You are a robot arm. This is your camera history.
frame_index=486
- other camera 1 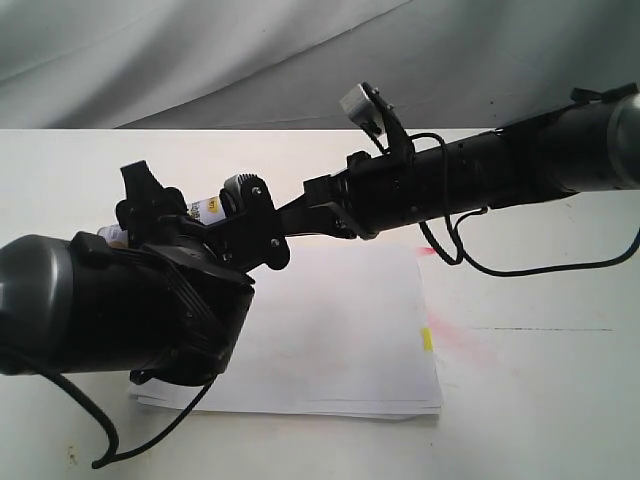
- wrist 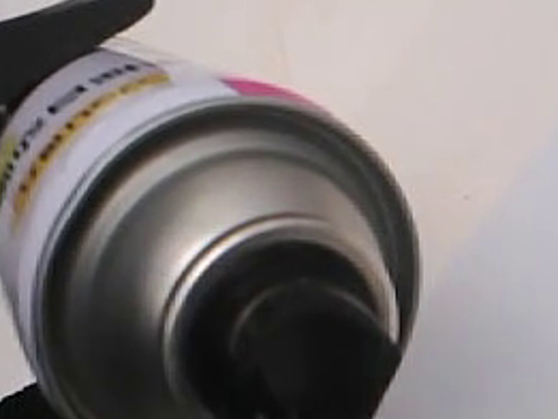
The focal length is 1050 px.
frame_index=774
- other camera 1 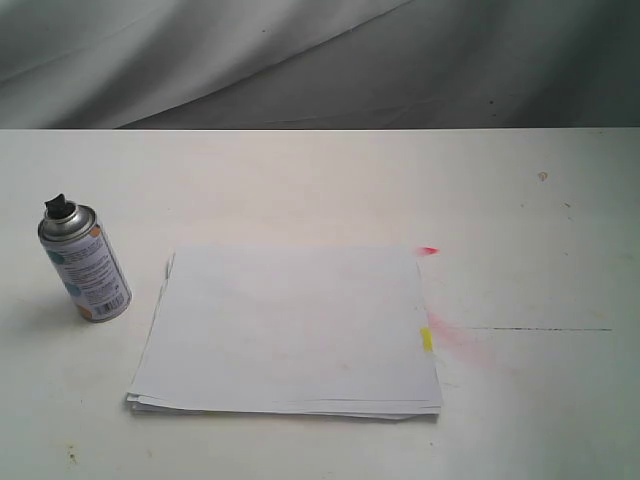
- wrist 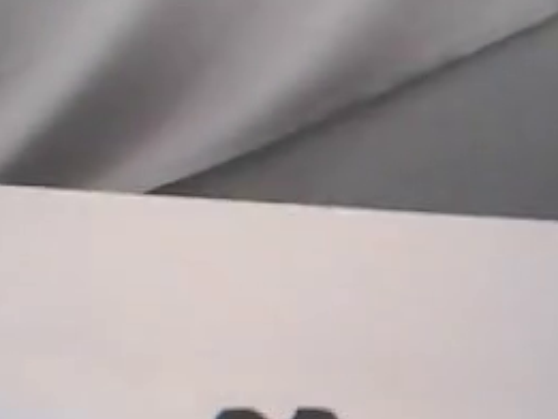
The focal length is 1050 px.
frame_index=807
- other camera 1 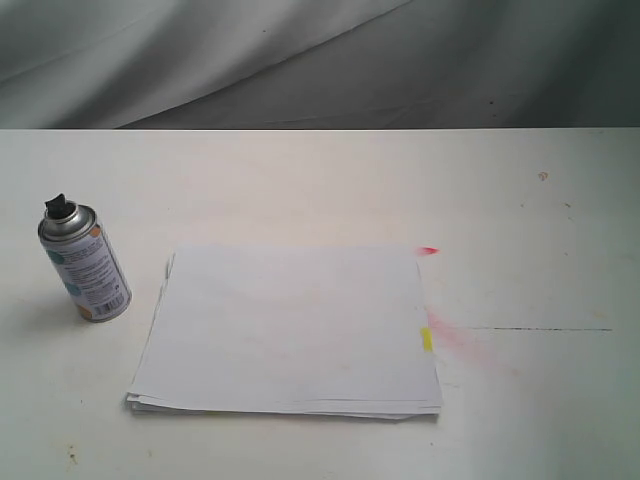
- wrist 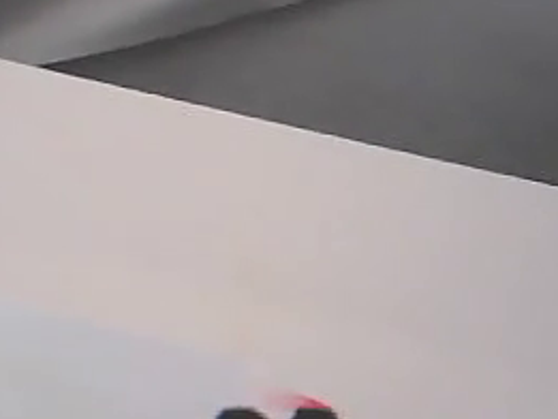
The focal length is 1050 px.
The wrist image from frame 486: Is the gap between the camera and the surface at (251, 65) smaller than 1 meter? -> yes
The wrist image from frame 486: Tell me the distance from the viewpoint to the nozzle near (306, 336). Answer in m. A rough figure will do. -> 0.13 meters
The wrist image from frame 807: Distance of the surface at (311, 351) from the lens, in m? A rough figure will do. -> 0.52 meters
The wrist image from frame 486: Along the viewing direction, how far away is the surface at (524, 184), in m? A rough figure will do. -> 0.34 meters
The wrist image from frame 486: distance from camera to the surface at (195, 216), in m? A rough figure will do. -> 0.14 meters
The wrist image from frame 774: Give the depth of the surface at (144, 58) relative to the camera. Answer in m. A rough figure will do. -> 1.11 meters
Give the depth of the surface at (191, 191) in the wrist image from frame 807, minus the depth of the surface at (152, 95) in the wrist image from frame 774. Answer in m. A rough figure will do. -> -0.46 meters
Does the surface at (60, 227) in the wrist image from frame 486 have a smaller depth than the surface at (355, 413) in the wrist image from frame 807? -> yes
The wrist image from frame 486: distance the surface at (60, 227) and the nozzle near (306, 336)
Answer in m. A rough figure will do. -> 0.04 meters
